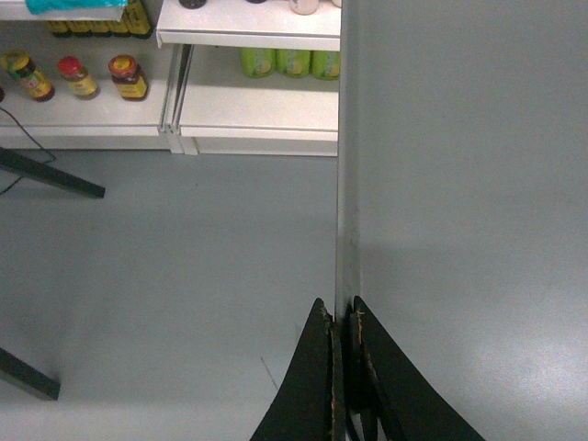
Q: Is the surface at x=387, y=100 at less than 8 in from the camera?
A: yes
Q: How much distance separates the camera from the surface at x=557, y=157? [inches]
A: about 4.8 in
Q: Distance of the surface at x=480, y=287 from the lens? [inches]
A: about 4.2 in
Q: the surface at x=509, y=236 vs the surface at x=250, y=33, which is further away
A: the surface at x=250, y=33
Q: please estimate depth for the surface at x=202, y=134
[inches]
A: about 39.2 in
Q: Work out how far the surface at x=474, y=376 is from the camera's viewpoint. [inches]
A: about 3.8 in
